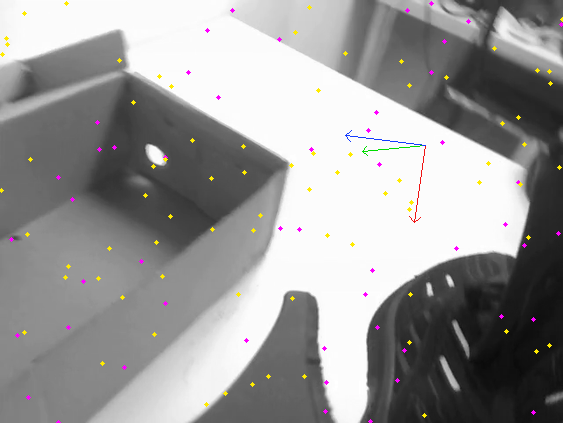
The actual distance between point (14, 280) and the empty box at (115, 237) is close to 10 centimeters.
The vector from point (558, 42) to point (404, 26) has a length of 40 centimeters.
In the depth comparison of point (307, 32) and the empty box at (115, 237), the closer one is the empty box at (115, 237).
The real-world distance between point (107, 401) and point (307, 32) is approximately 107 centimeters.
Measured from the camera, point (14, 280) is 51 centimeters away.
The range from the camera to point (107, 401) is 44 centimeters.
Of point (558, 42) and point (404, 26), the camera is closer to point (558, 42).
